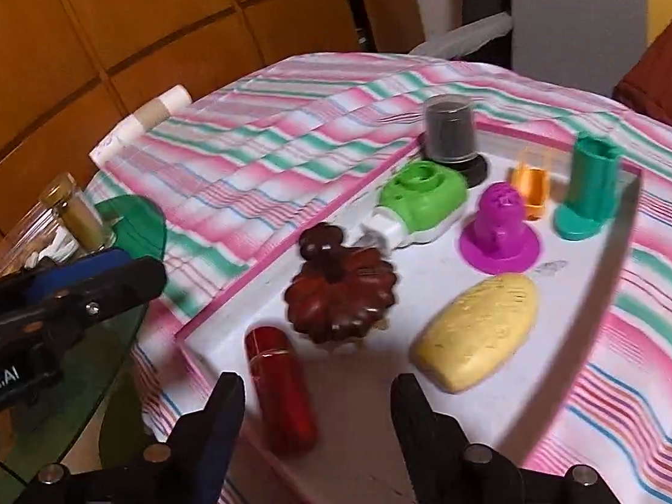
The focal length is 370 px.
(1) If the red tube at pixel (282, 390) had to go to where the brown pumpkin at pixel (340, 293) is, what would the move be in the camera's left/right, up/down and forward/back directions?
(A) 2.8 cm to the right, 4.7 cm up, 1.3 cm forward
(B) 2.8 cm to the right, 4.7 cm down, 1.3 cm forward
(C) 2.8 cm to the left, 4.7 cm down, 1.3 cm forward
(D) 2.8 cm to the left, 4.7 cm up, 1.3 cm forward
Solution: A
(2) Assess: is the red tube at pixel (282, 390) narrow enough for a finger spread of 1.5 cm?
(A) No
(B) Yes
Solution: A
